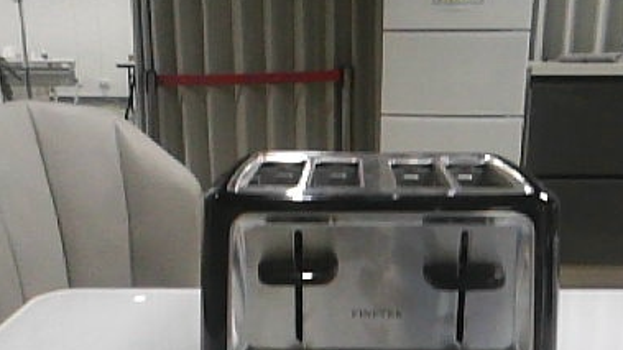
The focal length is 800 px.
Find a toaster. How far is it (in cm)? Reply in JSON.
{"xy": [380, 283], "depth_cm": 56.9}
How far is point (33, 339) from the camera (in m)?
0.787
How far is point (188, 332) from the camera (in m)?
0.810
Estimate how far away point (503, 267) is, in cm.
56.2
